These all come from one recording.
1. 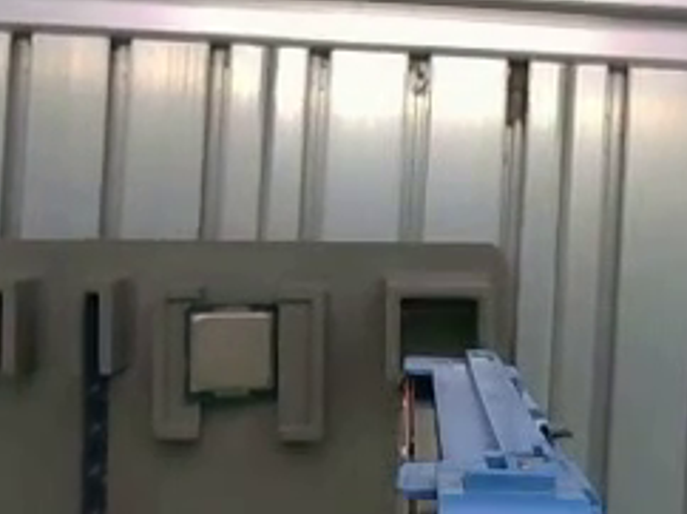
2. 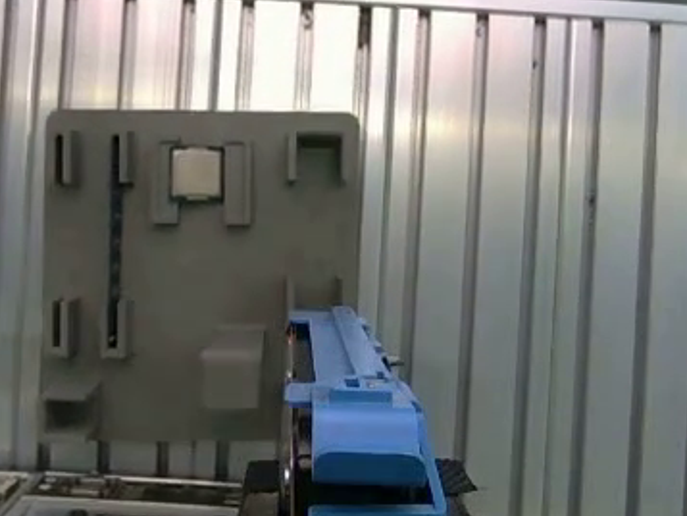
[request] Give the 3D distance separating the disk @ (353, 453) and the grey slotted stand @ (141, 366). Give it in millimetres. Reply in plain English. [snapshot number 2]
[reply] Estimated: 401 mm.
